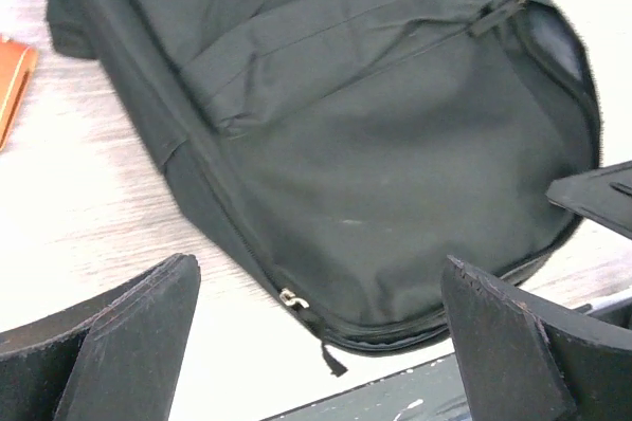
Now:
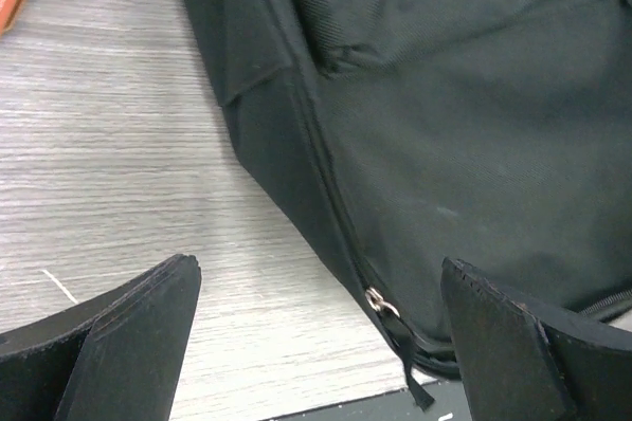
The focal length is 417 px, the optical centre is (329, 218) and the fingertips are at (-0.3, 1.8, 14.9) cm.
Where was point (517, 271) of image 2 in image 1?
[431, 260]
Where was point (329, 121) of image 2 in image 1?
[232, 172]
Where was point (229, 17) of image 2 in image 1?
[143, 114]
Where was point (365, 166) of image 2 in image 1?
[269, 199]
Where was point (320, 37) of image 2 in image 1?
[210, 115]
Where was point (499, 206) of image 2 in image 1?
[396, 210]
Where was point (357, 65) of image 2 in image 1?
[243, 128]
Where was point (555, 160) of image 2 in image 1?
[432, 165]
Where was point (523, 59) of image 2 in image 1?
[387, 95]
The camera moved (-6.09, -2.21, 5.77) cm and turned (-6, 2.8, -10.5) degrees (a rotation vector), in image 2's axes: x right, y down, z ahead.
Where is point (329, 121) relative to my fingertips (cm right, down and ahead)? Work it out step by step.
Same point in image 1: (232, 172)
Lens distortion: small
With the camera's turn undone = (232, 172) rotated by (6, -2.8, 10.5) degrees = (223, 107)
Shift in x = 223 - 329 = -106 px
Pixels from centre = 223 - 329 = -106 px
Depth = (focal length · move right - pixels from centre · move ahead) / shift = (417 · (-6.09) - (-106) · 5.77) / (-106) = (-2539.53 - (-611.62)) / (-106) = -1927.91 / (-106) = 18.2 cm
Right of the camera = (x - centre x) · depth / focal length = (329 - 329) · 18.2 / 417 = 0.0 cm
Down from the camera = (y - centre y) · depth / focal length = (121 - 218) · 18.2 / 417 = -4.2 cm
From the fingertips = (right, down, depth) - fingertips = (0.0, -4.2, 18.2) - (-0.3, 1.8, 14.9) = (0.3, -6.0, 3.3) cm
Between the fingers? no
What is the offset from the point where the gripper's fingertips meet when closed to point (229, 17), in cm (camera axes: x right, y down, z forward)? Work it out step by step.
Same point in image 1: (143, 114)
Lens distortion: small
With the camera's turn undone = (143, 114) rotated by (6, -2.8, 10.5) degrees = (138, 27)
Shift in x = 138 - 229 = -91 px
Pixels from centre = 138 - 329 = -191 px
Depth = (focal length · move right - pixels from centre · move ahead) / shift = (417 · (-6.09) - (-191) · 5.77) / (-91) = (-2539.53 - (-1102.07)) / (-91) = -1437.46 / (-91) = 15.8 cm
Right of the camera = (x - centre x) · depth / focal length = (229 - 329) · 15.8 / 417 = -3.8 cm
Down from the camera = (y - centre y) · depth / focal length = (17 - 218) · 15.8 / 417 = -7.6 cm
From the fingertips = (right, down, depth) - fingertips = (-3.8, -7.6, 15.8) - (-0.3, 1.8, 14.9) = (-3.5, -9.4, 0.9) cm
Between the fingers? no
